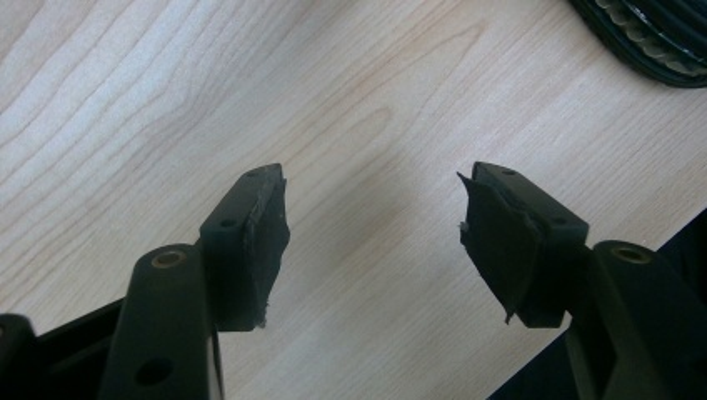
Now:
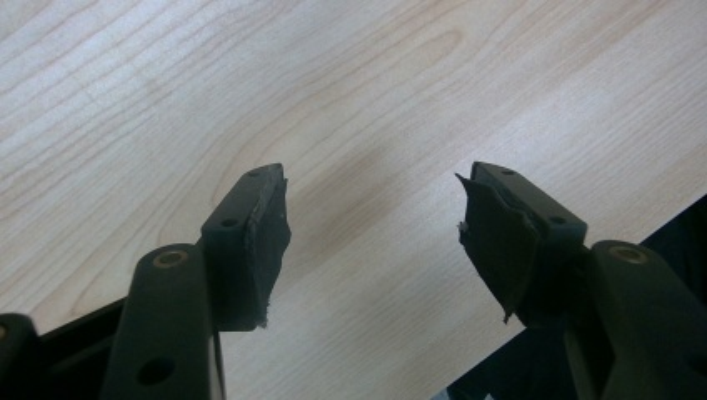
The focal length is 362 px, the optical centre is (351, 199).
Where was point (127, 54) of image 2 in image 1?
[61, 176]
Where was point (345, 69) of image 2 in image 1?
[277, 162]
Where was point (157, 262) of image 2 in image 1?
on the gripper
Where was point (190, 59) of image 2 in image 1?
[123, 173]
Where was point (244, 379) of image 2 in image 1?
out of view
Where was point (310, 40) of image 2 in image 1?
[238, 139]
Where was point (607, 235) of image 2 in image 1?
hidden
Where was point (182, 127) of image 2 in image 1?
[125, 239]
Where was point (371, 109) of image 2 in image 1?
[308, 198]
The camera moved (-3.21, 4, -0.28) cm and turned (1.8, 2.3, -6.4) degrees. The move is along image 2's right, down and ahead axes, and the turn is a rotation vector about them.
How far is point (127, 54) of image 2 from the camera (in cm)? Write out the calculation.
Same point in image 1: (61, 176)
Lens distortion: small
Without the rotation = (61, 176) rotated by (-1.8, -2.3, 6.4) degrees = (41, 153)
Parallax in y = 153 - 54 = 99 px
Pixels from centre = 153 - 199 = -46 px
Depth = (focal length · move down - pixels from centre · move ahead) / parallax = (362 · 4 - (-46) · (-0.28)) / 99 = (1448 - 12.88) / 99 = 1435.12 / 99 = 14.5 cm
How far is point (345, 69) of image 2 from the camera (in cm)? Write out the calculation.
Same point in image 1: (277, 162)
Lens distortion: small
Without the rotation = (277, 162) rotated by (-1.8, -2.3, 6.4) degrees = (266, 164)
Parallax in y = 164 - 69 = 95 px
Pixels from centre = 164 - 199 = -35 px
Depth = (focal length · move down - pixels from centre · move ahead) / parallax = (362 · 4 - (-35) · (-0.28)) / 95 = (1448 - 9.8) / 95 = 1438.2 / 95 = 15.1 cm
